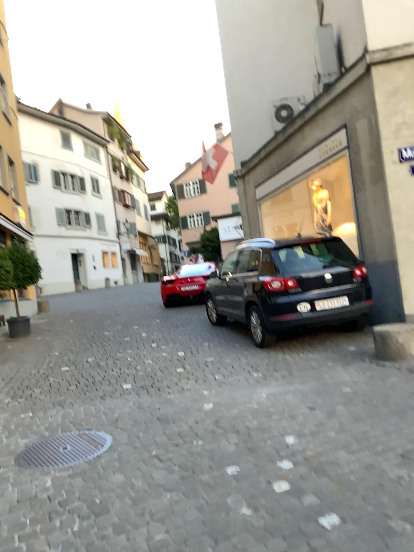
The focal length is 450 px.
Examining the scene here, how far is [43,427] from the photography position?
13.5 ft

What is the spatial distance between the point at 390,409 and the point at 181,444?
1883 millimetres

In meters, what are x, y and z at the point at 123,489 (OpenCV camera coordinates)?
(-0.51, 1.36, 2.81)

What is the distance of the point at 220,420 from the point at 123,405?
114 centimetres

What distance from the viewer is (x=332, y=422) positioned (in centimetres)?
372

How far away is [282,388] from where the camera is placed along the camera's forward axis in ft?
15.7

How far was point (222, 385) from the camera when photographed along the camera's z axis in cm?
498

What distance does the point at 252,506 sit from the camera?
2.50 m

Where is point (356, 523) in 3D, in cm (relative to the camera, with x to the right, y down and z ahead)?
(76, 128, 229)

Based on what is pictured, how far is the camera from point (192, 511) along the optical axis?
2.50 meters

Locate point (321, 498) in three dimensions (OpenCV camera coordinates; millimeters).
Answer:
(647, 1280, 2543)

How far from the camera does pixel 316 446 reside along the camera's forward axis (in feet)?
10.7

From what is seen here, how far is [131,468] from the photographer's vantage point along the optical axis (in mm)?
3094

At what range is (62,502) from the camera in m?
2.70
